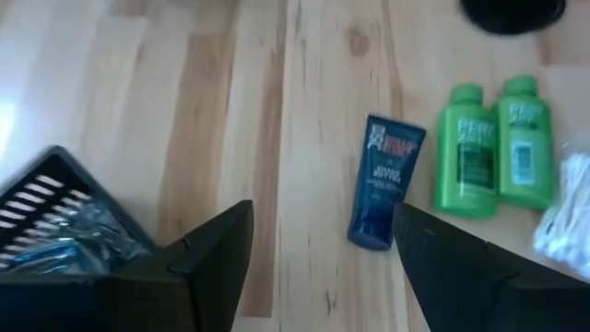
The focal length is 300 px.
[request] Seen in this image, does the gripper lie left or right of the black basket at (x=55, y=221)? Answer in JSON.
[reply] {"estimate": "right"}
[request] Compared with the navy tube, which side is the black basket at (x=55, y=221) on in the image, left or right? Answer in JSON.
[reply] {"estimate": "left"}
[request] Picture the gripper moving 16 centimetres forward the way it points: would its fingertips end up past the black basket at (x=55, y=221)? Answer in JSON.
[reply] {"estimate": true}
